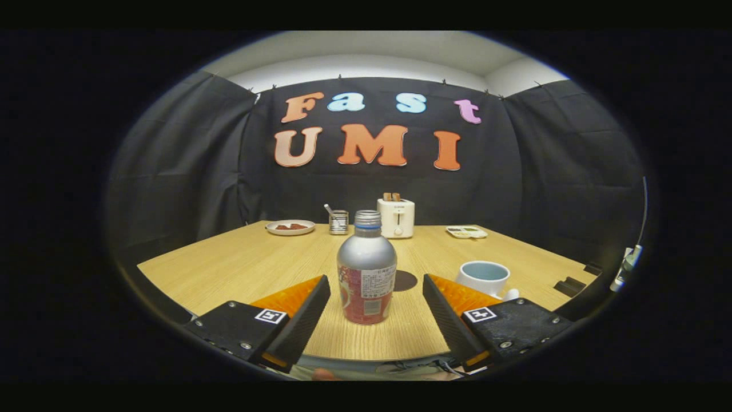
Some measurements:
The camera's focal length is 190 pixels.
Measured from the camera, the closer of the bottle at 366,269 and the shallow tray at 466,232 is the bottle.
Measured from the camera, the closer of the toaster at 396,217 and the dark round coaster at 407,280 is the dark round coaster.
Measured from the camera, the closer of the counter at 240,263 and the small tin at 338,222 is the counter.
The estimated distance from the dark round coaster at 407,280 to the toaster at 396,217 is 31.9 cm.
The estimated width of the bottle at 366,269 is 6.2 cm.
